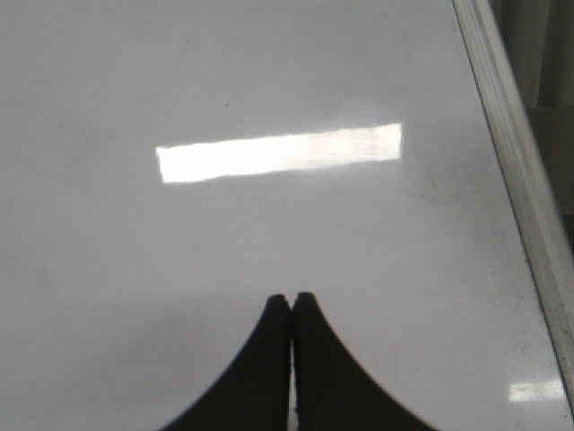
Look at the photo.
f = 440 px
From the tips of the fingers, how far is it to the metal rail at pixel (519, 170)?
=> ~151 millimetres
